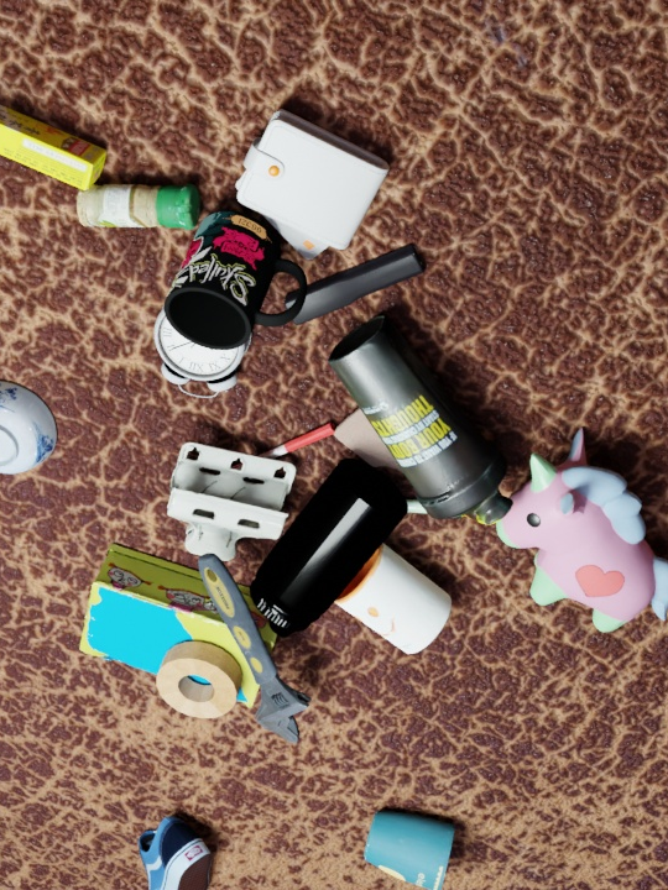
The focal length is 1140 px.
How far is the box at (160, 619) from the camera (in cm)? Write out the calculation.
Opposite edges: (81, 632), (258, 690)
True size parallel to the image plane ≈ 21.6 cm
Size in the image = √((258 − 81)² + (690 − 632)²) = 186 px
Depth = focal length × true size ÷ size in the image = 1140 × 21.6 ÷ 186 = 132.4 cm
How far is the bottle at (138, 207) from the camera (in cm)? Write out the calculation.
Opposite edges: (76, 206), (200, 207)
True size parallel to the image plane ≈ 11.5 cm
Size in the image = √((200 − 76)² + (207 − 206)²) = 124 px
Depth = focal length × true size ÷ size in the image = 1140 × 11.5 ÷ 124 = 105.7 cm
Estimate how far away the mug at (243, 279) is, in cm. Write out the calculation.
Opposite edges: (264, 223), (206, 347)
True size parallel to the image plane ≈ 12.5 cm
Size in the image = √((264 − 206)² + (347 − 223)²) = 137 px
Depth = focal length × true size ÷ size in the image = 1140 × 12.5 ÷ 137 = 104.0 cm
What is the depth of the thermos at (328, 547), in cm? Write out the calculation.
Opposite edges: (388, 474), (271, 625)
True size parallel to the image plane ≈ 20.0 cm
Size in the image = √((388 − 271)² + (625 − 474)²) = 191 px
Depth = focal length × true size ÷ size in the image = 1140 × 20.0 ÷ 191 = 119.4 cm
